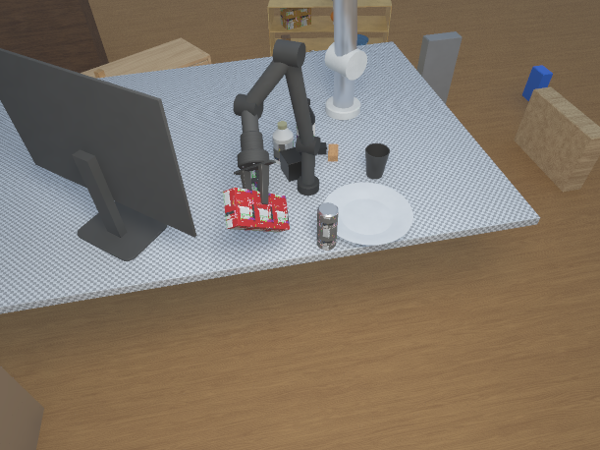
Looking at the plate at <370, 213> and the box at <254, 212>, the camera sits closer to the box.
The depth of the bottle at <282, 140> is 139.7 centimeters.
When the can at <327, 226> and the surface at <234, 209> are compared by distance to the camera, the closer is the surface at <234, 209>.
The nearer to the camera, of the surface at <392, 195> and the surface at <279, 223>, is the surface at <279, 223>.
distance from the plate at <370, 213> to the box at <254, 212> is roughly 43.2 centimeters
